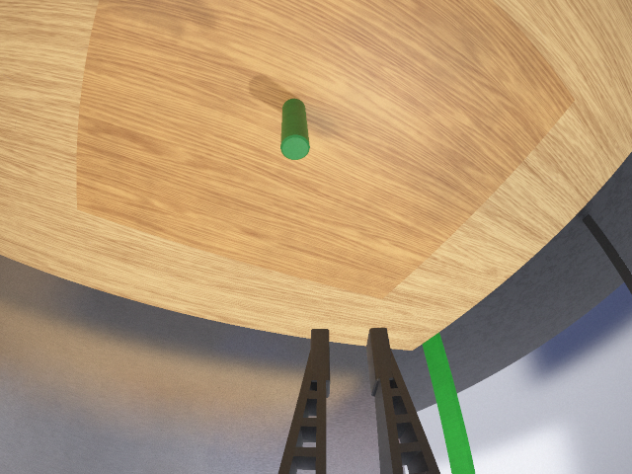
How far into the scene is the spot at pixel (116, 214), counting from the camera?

Roughly 13.2 inches.

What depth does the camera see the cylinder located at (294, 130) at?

I'd estimate 8.4 inches.

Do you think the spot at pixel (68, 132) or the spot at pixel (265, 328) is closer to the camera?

Pretty sure it's the spot at pixel (68, 132).

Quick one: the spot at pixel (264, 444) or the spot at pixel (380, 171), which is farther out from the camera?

My answer is the spot at pixel (264, 444).

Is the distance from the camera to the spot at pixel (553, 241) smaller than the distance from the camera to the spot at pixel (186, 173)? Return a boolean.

False

